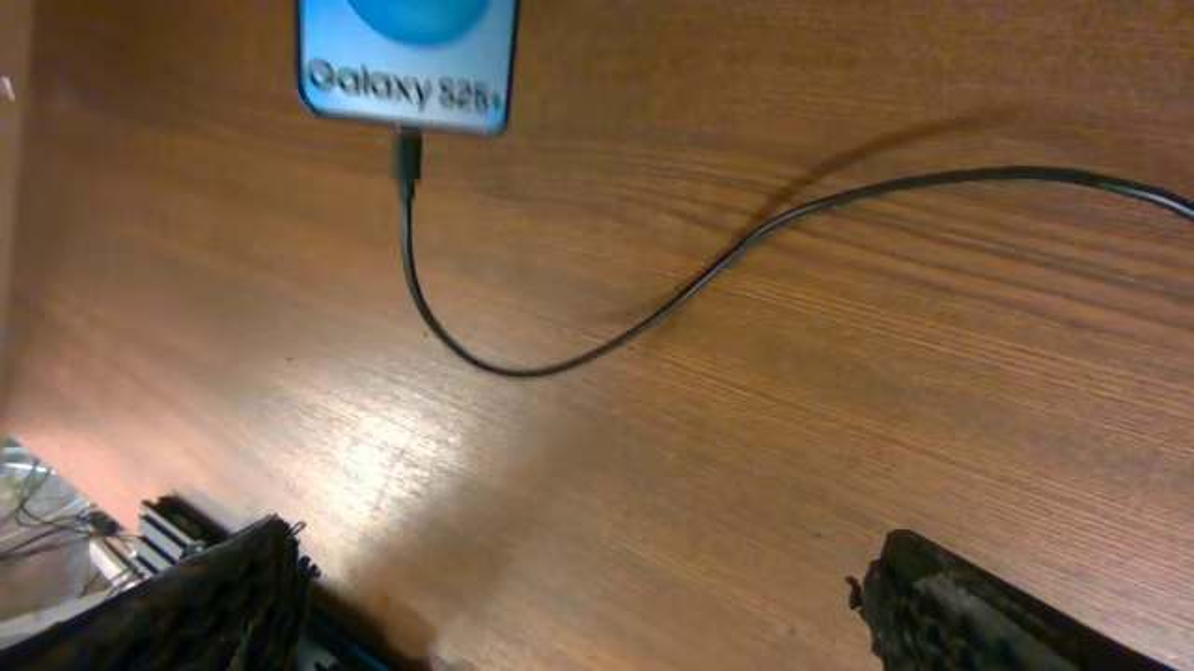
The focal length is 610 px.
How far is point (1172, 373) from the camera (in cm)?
22.2
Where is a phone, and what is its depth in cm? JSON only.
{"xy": [403, 58], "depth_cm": 21.7}
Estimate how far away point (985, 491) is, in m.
0.25
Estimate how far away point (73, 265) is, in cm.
61.2
